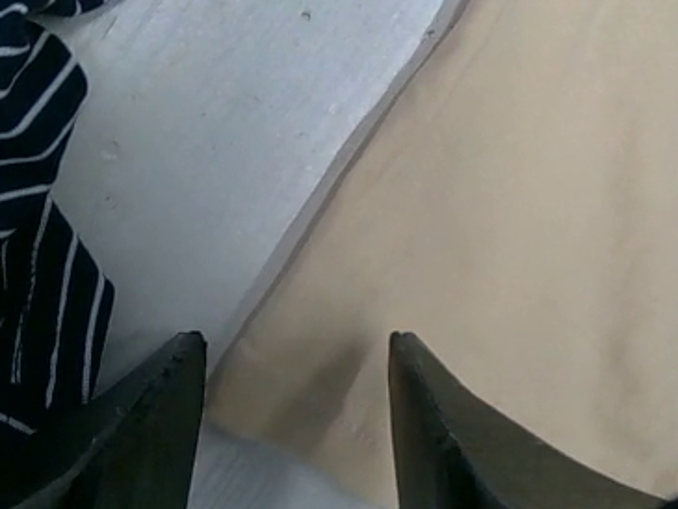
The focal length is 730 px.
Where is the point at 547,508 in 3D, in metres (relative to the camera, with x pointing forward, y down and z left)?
(0.067, 0.023, -0.019)

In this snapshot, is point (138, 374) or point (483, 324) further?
point (483, 324)

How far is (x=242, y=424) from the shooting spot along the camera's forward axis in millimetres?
157

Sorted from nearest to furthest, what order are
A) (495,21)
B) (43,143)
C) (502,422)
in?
(502,422), (43,143), (495,21)

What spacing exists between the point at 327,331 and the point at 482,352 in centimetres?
3.9

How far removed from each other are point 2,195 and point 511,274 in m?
0.110

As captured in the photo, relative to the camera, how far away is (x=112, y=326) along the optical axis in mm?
144

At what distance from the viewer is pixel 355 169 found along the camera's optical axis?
0.154 meters

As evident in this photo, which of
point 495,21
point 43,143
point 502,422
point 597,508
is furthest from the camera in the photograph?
point 495,21

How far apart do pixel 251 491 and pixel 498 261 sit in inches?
2.99

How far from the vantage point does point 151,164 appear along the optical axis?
14.1 centimetres

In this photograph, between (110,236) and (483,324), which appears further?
(483,324)

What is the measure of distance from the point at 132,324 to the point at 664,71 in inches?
5.38

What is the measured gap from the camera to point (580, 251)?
17.5cm

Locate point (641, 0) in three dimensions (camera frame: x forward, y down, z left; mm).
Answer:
(168, -60, -72)

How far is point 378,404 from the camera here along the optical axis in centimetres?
16.6

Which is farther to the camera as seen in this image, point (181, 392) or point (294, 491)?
point (294, 491)

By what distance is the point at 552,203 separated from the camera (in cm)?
17.1

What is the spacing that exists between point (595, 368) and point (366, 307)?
65mm

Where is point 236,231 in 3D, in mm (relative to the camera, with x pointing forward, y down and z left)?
(149, -5, 21)

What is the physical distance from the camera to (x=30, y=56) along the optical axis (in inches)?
4.81

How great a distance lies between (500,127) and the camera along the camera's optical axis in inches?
6.41

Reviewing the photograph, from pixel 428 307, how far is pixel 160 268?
0.060 metres
